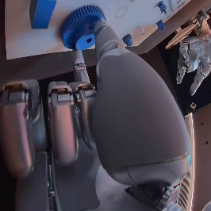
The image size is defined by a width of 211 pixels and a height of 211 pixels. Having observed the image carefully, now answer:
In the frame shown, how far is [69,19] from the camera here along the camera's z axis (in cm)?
9.0

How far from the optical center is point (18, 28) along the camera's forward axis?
0.064m

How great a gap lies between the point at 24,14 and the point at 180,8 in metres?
0.345

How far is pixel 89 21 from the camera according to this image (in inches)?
3.89

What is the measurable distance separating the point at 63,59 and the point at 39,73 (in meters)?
0.051

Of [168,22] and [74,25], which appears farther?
[168,22]

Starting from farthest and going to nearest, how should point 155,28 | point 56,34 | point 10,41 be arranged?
point 155,28 → point 56,34 → point 10,41

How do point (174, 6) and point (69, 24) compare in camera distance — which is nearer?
point (69, 24)

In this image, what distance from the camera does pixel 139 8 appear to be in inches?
5.46

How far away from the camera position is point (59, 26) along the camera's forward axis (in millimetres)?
97

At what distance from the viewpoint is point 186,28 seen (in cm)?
108.5

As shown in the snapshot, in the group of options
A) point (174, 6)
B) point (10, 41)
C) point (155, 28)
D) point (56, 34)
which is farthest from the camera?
point (155, 28)

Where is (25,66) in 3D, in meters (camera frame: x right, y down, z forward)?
(-0.117, -0.039, 0.125)

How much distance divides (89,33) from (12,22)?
0.079m

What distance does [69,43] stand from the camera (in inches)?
4.55

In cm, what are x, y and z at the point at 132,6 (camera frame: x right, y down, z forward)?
(4.2, -11.7, 12.6)

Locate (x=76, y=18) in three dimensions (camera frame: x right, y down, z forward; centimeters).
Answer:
(-3.0, -6.8, 8.8)

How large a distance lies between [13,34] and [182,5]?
0.352 metres

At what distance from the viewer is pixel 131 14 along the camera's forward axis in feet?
0.481

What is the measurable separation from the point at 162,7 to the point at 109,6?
0.399 ft

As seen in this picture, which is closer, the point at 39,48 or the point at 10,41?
the point at 10,41

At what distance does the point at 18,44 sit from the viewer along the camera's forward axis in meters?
0.082

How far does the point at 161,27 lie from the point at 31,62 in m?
0.312
